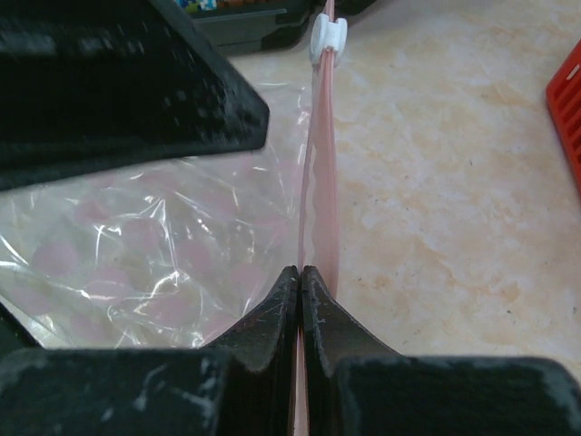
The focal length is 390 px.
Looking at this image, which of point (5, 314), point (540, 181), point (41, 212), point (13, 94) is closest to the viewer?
point (13, 94)

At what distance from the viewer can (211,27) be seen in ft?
1.162

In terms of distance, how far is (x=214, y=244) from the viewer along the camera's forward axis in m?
0.327

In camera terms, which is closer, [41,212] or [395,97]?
[41,212]

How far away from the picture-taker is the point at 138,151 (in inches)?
3.48

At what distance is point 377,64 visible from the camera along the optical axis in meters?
0.405

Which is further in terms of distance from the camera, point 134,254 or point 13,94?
point 134,254

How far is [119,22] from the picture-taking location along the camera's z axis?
76mm

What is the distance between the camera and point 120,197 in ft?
1.116

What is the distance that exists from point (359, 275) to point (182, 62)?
0.872ft

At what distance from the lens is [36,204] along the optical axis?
0.335 meters

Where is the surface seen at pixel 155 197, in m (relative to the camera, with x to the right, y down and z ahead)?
(-0.114, -0.017, 0.341)

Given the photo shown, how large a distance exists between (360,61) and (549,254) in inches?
10.30

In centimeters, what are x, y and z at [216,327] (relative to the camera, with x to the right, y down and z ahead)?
(-5.7, 8.5, 30.6)

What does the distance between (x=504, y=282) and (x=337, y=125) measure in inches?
8.12

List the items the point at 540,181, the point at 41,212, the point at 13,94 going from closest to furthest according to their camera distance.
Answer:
the point at 13,94 < the point at 41,212 < the point at 540,181

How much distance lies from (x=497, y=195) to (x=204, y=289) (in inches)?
10.88

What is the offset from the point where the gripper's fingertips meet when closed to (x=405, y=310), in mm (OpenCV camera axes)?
(90, 54, 167)

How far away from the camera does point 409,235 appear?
0.339m

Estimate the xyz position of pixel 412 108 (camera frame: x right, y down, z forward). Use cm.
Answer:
(12.3, -11.0, 38.7)

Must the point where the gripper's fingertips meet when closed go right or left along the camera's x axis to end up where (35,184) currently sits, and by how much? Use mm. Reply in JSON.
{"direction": "left", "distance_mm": 53}

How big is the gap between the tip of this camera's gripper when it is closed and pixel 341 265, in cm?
18.2

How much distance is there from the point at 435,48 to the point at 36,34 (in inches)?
16.88

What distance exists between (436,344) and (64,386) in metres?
0.319

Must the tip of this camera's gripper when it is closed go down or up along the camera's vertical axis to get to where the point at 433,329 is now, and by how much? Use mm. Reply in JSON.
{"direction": "down", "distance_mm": 69}

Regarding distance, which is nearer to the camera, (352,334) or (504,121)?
(352,334)

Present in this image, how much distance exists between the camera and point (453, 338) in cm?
31.0
